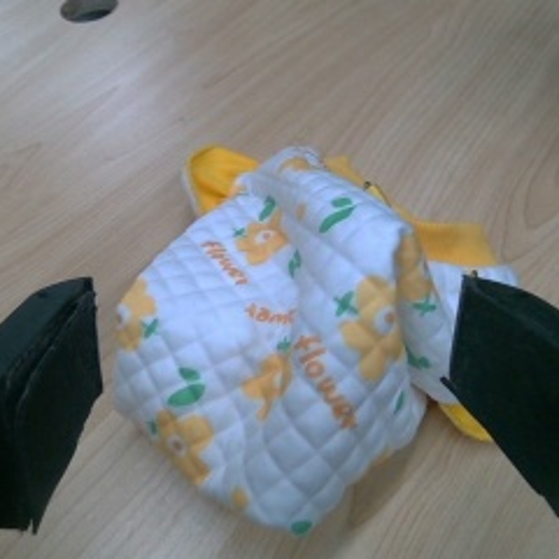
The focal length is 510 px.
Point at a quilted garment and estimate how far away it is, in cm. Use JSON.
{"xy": [282, 285], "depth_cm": 19.5}
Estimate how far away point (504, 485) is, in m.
0.20
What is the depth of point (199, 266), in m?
0.20
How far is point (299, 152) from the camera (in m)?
0.23
